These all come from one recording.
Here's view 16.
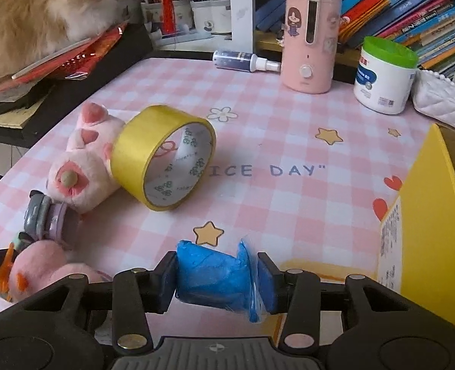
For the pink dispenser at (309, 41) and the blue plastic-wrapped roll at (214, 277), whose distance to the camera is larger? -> the pink dispenser
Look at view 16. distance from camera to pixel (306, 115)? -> 37.2 cm
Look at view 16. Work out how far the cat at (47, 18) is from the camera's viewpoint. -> 40.4 cm
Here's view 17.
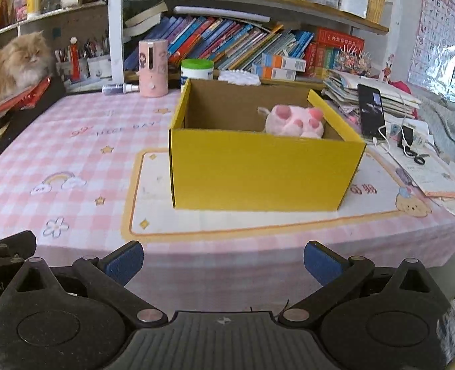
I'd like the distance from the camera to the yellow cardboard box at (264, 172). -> 29.7 cm
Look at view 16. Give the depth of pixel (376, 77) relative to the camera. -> 35.2 cm
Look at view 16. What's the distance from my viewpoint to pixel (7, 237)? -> 23.2 cm
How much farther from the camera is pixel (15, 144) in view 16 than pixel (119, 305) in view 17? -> 33.4 cm
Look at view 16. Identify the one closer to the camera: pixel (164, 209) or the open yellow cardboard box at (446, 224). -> the open yellow cardboard box at (446, 224)
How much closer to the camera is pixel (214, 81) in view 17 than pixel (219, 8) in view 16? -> 16.0 cm
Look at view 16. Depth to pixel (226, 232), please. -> 24.2 cm
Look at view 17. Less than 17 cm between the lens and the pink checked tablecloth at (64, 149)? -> no
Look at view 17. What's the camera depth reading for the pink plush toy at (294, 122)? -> 32.2 cm
